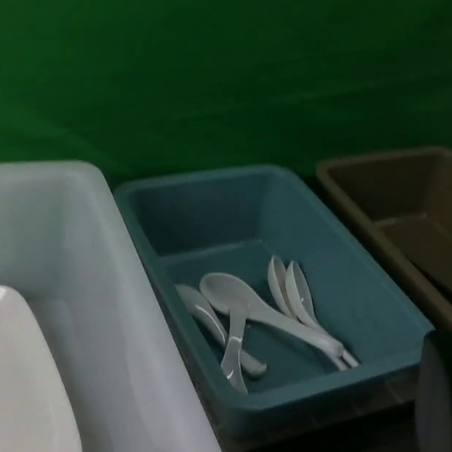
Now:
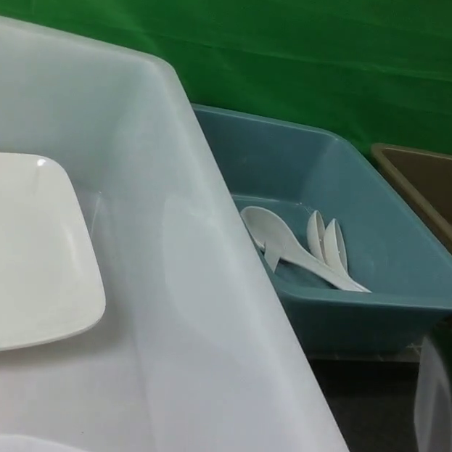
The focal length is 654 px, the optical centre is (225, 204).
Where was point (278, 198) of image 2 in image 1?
[237, 241]
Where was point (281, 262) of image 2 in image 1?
[248, 323]
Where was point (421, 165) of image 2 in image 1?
[369, 170]
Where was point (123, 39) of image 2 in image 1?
[47, 147]
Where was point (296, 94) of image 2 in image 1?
[232, 143]
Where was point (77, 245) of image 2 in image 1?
[47, 380]
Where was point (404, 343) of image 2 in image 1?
[374, 387]
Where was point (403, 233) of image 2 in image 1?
[357, 271]
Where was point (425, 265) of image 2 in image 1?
[382, 303]
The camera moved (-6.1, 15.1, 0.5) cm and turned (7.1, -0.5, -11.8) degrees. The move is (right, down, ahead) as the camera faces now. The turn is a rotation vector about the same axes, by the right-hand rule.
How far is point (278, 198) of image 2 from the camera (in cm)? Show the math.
Match in image 1: (237, 241)
Lens distortion: small
With the camera's turn undone = (237, 241) rotated by (-7.1, 0.5, 11.8) degrees = (227, 325)
Shift in y = 325 - 198 = 127 px
Pixels from centre = 325 - 204 = 121 px
Depth = (focal length × move down - pixels from centre × move ahead) / shift = (654 × 15.1 - 121 × 0.5) / 127 = (9875.4 - 60.5) / 127 = 9814.9 / 127 = 77.3 cm
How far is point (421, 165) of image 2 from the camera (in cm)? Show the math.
Match in image 1: (369, 170)
Lens distortion: small
With the camera's turn undone = (369, 170) rotated by (-7.1, 0.5, 11.8) degrees = (371, 282)
Shift in y = 282 - 165 = 117 px
Pixels from centre = 282 - 204 = 78 px
Depth = (focal length × move down - pixels from centre × move ahead) / shift = (654 × 15.1 - 78 × 0.5) / 117 = (9875.4 - 39) / 117 = 9836.4 / 117 = 84.1 cm
